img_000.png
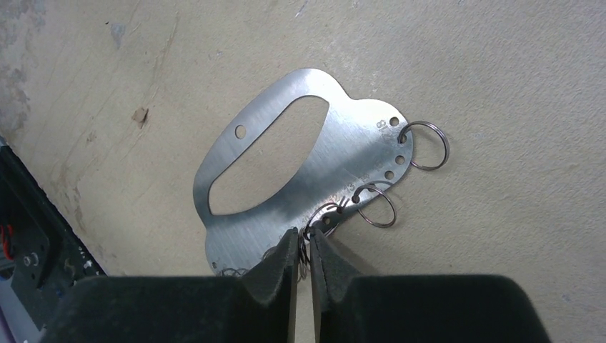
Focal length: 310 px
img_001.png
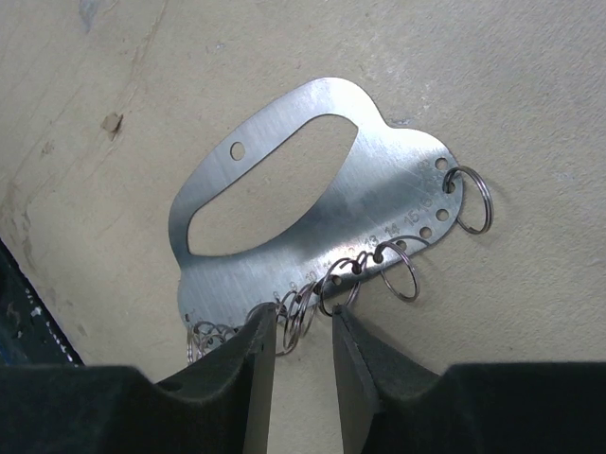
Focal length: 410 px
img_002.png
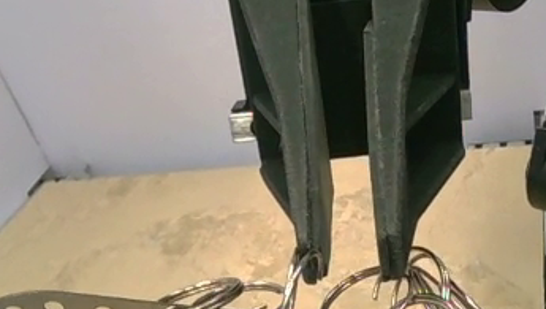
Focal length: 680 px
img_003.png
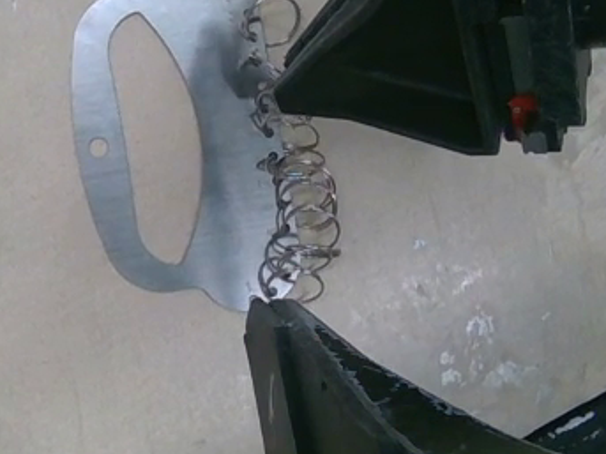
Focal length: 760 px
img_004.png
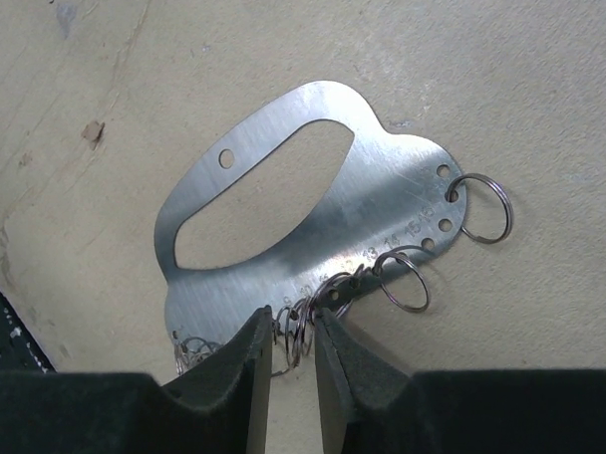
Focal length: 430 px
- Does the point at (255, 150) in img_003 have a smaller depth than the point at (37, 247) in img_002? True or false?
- true
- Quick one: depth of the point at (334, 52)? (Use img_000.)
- roughly 0.151 m
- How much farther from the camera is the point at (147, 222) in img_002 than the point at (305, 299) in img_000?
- 0.683 m
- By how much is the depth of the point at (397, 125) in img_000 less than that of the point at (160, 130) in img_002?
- 0.854 m
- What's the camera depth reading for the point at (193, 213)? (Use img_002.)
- roughly 0.848 m
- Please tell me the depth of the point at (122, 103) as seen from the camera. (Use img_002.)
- roughly 0.991 m
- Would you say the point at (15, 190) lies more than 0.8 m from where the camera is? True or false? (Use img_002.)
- true
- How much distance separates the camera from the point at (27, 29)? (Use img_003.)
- roughly 0.286 m
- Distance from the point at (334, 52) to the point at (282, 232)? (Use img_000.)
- roughly 0.099 m
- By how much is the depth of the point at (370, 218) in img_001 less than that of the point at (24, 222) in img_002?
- 0.795 m
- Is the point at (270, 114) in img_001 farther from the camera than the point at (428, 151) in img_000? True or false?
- true
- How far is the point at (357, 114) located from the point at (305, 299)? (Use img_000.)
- roughly 0.105 m
